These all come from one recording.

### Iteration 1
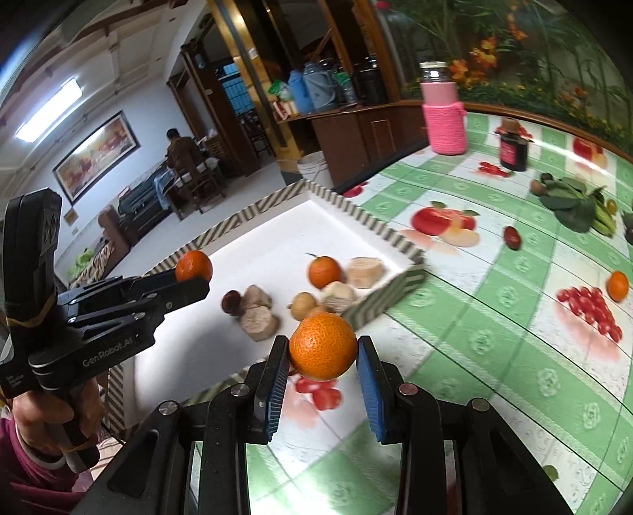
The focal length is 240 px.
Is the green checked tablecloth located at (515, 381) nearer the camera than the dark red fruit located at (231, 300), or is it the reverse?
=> The green checked tablecloth.
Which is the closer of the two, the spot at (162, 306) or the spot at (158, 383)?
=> The spot at (162, 306).

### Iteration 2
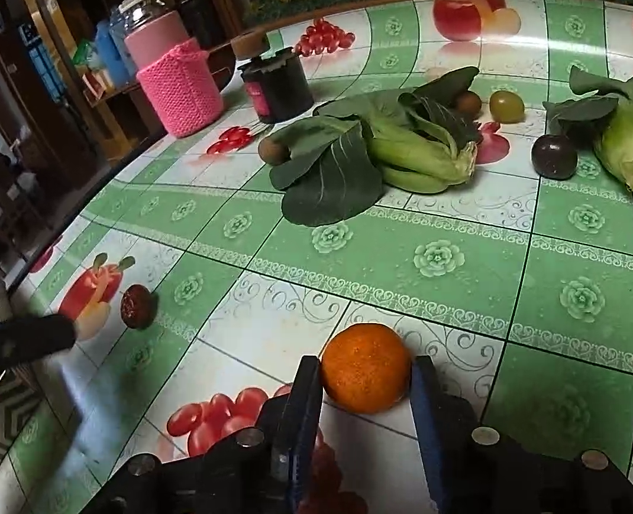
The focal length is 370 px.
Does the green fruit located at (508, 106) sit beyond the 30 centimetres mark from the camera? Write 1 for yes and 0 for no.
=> 0
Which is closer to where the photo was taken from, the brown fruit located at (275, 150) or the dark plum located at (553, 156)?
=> The dark plum.
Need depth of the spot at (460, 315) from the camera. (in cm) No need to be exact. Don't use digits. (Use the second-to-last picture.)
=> Seventeen centimetres.
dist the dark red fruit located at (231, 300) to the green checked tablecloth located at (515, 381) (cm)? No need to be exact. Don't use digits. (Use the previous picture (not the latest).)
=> Twenty-six centimetres.

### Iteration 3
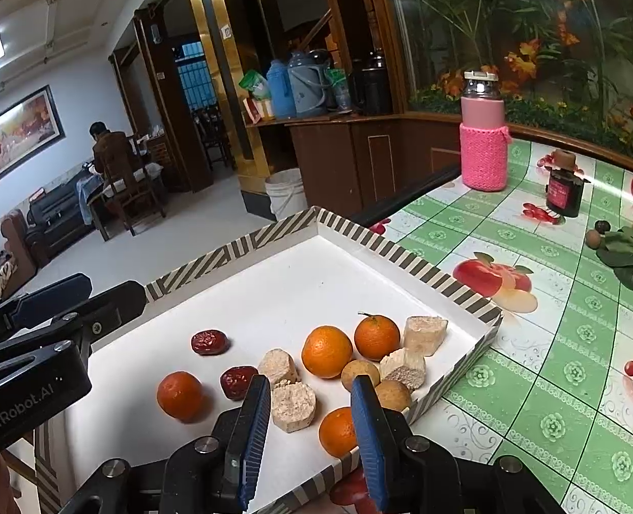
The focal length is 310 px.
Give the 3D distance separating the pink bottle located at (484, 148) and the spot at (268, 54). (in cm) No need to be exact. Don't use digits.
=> One hundred ninety-six centimetres.
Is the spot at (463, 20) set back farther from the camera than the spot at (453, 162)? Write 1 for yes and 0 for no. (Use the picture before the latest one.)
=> 1
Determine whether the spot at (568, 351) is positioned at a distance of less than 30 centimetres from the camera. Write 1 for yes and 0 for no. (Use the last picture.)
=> 1
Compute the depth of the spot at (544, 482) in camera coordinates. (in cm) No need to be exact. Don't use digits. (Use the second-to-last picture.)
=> Five centimetres.
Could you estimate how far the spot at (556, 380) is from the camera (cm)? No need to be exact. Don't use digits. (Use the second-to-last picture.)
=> Ten centimetres.
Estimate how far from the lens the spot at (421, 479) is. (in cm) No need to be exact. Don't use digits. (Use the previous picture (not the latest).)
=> Ten centimetres.
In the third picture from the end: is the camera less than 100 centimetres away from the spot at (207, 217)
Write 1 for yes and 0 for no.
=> 0
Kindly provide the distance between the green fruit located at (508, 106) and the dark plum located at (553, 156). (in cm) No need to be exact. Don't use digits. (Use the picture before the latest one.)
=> Seven centimetres.
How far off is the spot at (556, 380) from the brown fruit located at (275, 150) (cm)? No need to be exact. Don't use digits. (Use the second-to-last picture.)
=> Twenty-two centimetres.
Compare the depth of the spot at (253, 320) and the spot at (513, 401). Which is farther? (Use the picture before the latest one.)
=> The spot at (253, 320).
